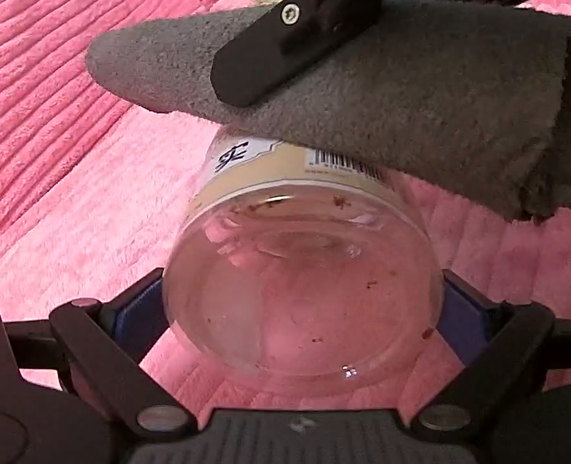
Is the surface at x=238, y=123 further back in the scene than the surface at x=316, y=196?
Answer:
yes
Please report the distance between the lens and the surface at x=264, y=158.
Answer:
13.1 centimeters
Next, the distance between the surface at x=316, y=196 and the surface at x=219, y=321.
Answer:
4.6 centimeters
